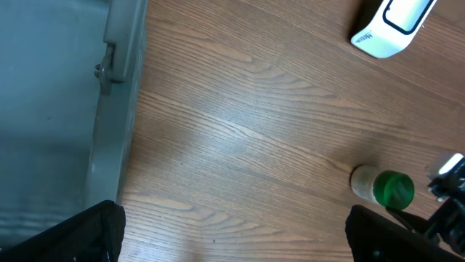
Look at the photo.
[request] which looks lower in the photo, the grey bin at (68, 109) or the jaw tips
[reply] the jaw tips
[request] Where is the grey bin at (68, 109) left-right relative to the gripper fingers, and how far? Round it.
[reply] left: 25 cm
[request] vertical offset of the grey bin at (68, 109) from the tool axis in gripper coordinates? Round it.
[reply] down: 6 cm
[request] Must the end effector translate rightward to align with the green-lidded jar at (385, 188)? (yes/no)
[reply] yes
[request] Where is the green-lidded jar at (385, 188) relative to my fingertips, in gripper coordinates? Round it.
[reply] right: 26 cm, down: 19 cm, forward: 25 cm
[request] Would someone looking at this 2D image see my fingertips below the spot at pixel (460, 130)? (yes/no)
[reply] yes
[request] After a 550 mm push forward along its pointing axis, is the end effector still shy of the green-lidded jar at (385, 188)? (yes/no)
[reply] no
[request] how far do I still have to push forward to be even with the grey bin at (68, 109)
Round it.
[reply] roughly 27 cm
